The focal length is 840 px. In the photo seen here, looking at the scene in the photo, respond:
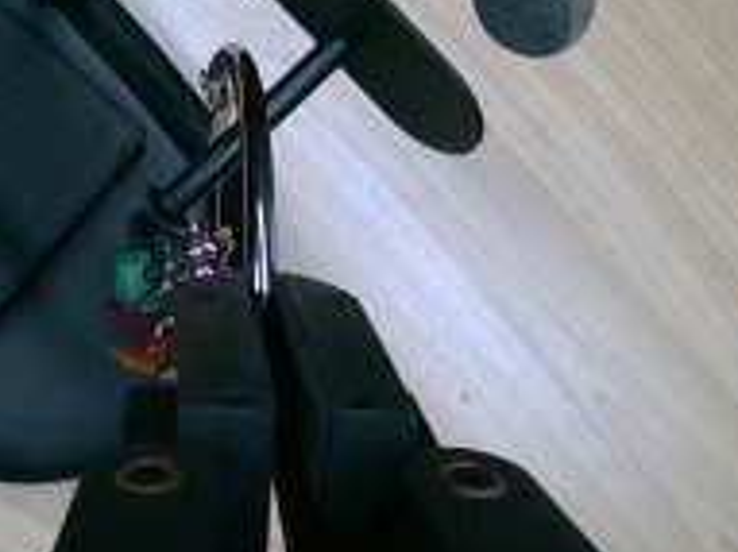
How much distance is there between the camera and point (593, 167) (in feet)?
1.16

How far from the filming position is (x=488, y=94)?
34.4 centimetres

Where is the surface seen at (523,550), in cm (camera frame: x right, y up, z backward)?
(1.1, -2.1, -6.6)

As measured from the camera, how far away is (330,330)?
0.310ft

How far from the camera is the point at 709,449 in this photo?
0.36 meters

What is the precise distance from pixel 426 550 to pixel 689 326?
0.32 meters

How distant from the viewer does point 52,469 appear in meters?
0.28

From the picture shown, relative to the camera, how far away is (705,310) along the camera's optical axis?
36.5 cm

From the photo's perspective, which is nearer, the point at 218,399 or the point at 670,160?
the point at 218,399

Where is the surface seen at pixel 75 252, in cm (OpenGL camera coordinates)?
(-10.6, 0.9, -29.3)

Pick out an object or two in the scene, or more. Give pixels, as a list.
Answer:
- small multicoloured charm [144, 303]
- metal key ring [256, 160]

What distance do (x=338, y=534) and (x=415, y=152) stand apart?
0.867ft

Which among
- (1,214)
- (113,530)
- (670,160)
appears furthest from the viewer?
(670,160)

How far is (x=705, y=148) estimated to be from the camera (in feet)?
1.21

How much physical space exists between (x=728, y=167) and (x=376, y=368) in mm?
320

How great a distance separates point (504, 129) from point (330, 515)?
282 mm

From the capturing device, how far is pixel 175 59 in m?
0.31

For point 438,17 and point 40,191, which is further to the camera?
point 438,17
